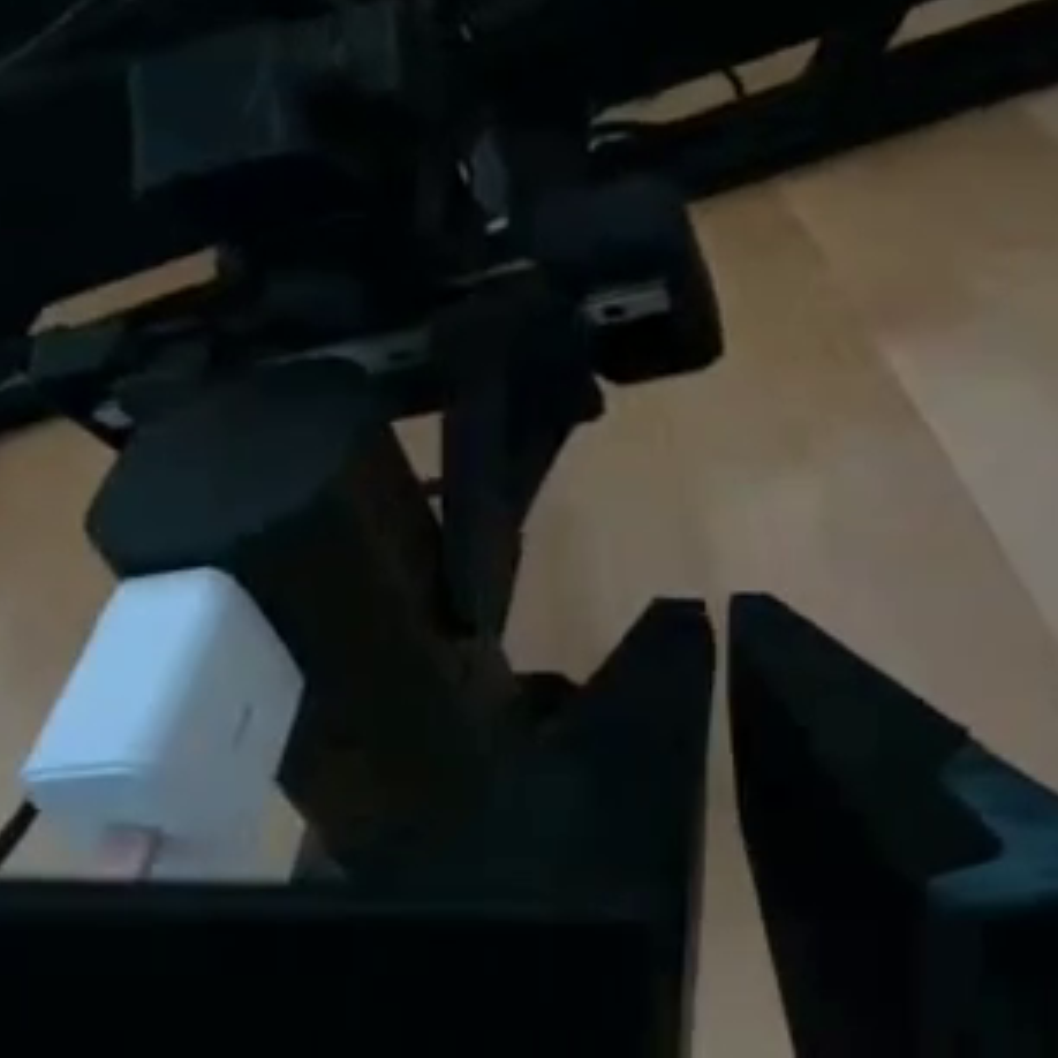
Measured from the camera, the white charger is 190 mm away.
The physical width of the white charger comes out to 42 mm.
